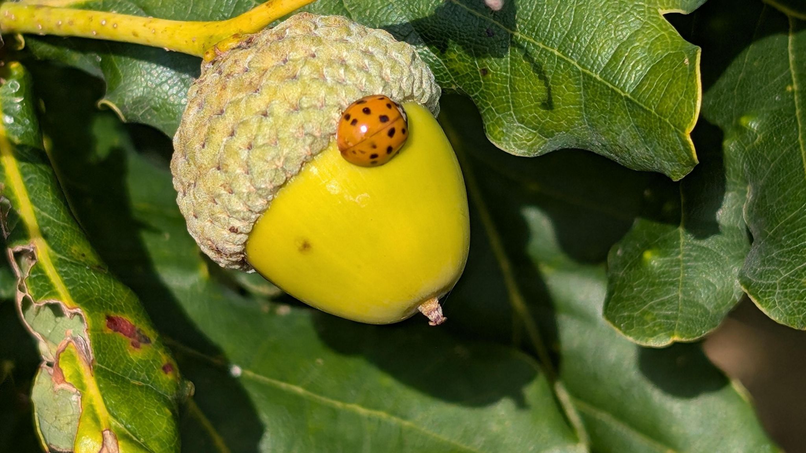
<question>Hey, how wide's the yellow acorn nut? Give it in inches.</question>
<answer>0.9 inches</answer>
<question>What's the z-distance of the orange ladybird shell from the camera? Give it in inches.</question>
<answer>3.1 inches</answer>
